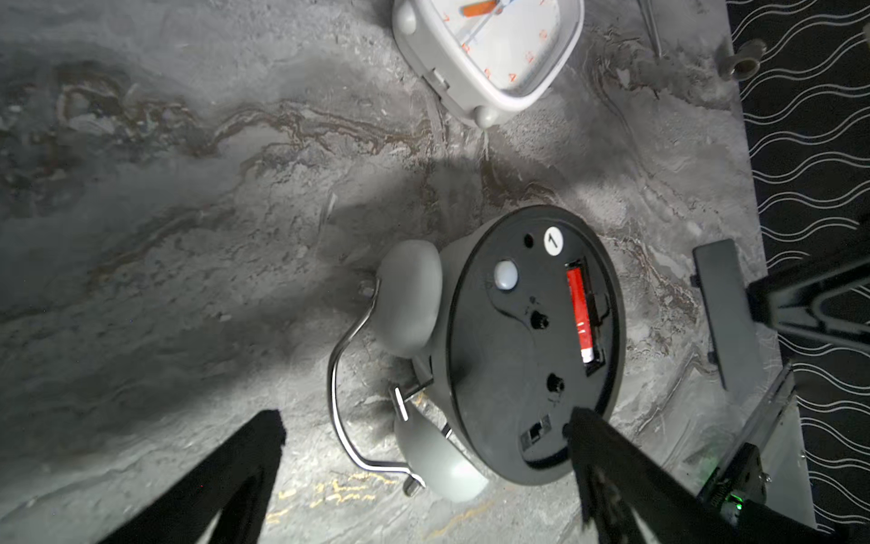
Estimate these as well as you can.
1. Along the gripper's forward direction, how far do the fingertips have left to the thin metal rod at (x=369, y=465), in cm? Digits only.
2.5
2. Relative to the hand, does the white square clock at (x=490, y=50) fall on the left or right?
right
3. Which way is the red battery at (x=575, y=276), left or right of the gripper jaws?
right
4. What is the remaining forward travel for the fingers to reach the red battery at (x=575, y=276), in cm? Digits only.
7.0
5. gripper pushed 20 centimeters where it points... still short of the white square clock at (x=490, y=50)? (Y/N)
N.
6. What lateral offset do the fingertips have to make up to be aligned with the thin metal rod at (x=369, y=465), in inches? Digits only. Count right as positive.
-1.1
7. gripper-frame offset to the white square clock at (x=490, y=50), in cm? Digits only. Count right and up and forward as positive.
3.2, 10.7, 12.2
